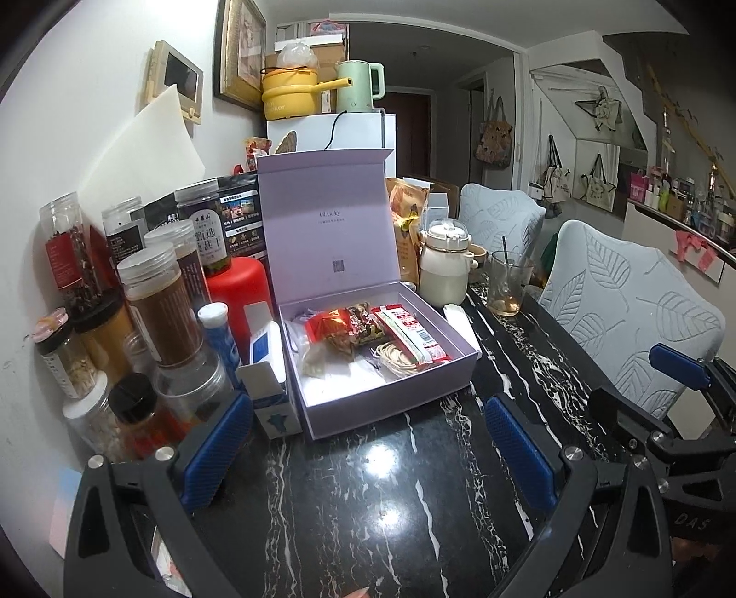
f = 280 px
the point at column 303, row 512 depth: 0.218 m.
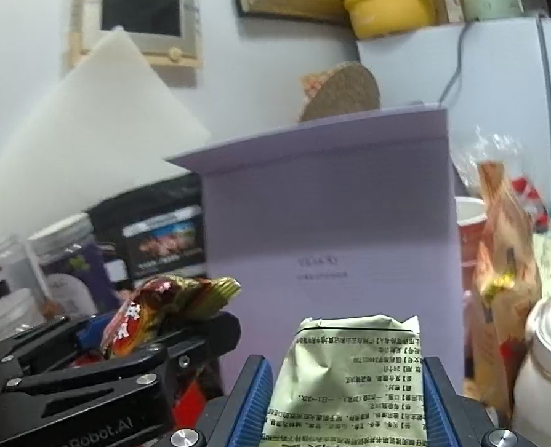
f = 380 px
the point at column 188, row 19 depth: 0.561 m.
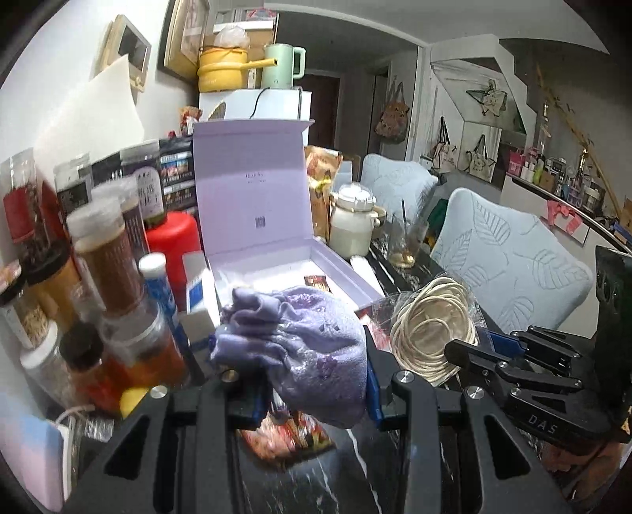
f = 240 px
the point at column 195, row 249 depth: 0.309 m.
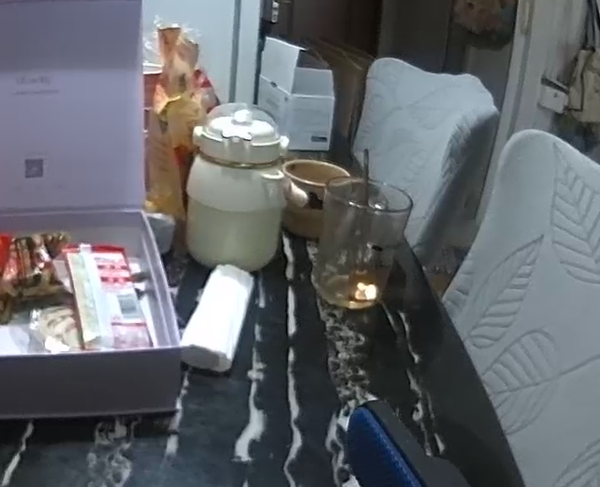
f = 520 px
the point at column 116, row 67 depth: 0.474 m.
